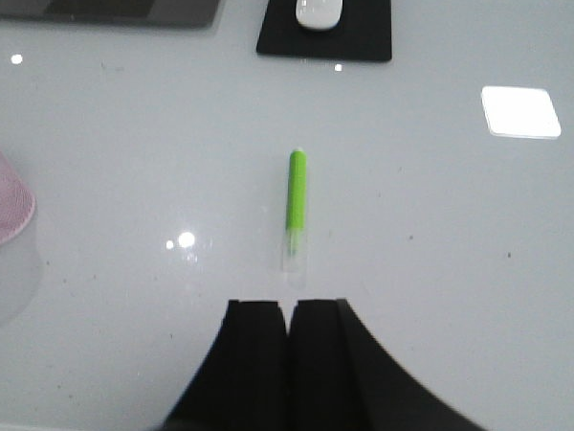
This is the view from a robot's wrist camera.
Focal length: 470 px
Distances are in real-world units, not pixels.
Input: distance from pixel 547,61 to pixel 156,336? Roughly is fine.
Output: 523 millimeters.
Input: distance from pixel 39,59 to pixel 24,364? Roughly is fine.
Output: 372 millimeters.
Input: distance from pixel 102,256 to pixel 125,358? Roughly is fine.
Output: 95 millimeters.
